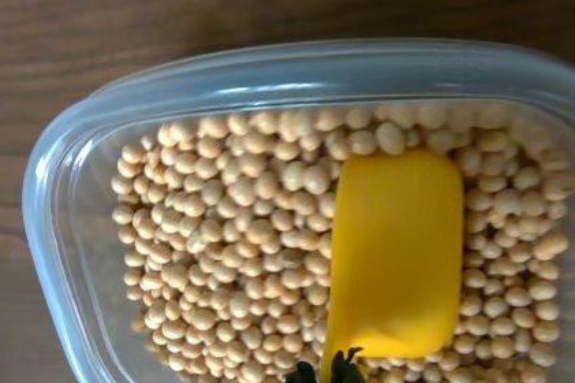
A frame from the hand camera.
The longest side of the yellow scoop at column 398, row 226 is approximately 5.3 centimeters.
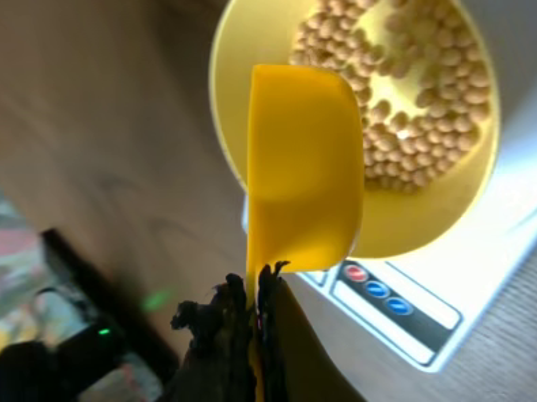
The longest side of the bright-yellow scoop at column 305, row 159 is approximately 5.1 centimeters.
